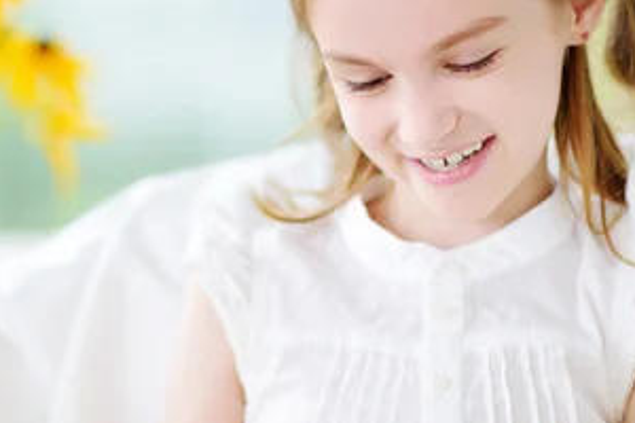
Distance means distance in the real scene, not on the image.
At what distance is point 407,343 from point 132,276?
0.31 metres

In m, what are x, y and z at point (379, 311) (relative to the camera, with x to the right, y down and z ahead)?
(0.05, 0.08, 1.22)

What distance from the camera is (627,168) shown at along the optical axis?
1277 mm

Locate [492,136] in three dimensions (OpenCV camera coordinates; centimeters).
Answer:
(12, -5, 112)

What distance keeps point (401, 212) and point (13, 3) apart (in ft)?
2.33

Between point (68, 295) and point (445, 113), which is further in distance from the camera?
point (68, 295)

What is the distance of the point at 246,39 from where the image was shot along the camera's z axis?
10.1ft

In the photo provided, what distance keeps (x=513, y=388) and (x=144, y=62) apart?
79.8 inches

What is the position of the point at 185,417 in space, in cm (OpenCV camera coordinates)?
(-11, 16, 124)

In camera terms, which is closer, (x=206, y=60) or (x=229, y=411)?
(x=229, y=411)

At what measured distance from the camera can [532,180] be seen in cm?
126

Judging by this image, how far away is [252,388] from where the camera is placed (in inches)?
48.4

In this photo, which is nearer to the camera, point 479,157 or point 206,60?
point 479,157

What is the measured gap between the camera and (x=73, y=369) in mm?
1314

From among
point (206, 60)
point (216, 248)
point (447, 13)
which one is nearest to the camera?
point (447, 13)

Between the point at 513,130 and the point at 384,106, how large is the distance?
0.31ft

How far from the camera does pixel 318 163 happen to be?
1413 mm

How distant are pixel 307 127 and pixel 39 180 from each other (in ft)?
5.86

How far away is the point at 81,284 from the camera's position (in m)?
1.39

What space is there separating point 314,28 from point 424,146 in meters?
0.12

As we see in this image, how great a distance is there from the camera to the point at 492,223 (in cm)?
125

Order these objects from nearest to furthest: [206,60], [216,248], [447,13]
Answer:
[447,13], [216,248], [206,60]

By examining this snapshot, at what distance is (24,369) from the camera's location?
1327mm
